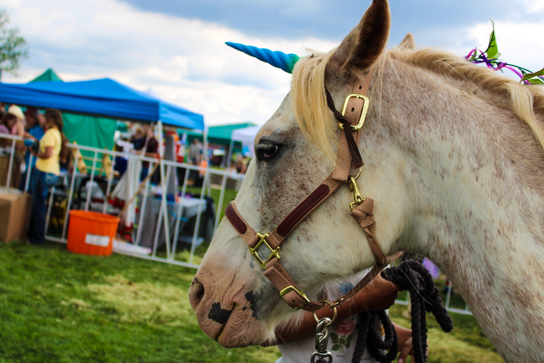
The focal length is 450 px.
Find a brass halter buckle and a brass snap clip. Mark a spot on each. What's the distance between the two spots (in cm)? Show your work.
Brass halter buckle: pixel (257, 247), depth ≈ 86.4 cm
Brass snap clip: pixel (355, 193), depth ≈ 79.7 cm
Difference across the image ≈ 20.5 cm
Depth difference = 86.4 - 79.7 = 6.7 cm
Distance = √(difference across the image² + depth difference²) = √(20.5² + 6.7²) = 21.6 cm
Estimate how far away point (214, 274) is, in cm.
89.4
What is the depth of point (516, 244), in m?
0.716
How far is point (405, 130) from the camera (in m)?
0.805
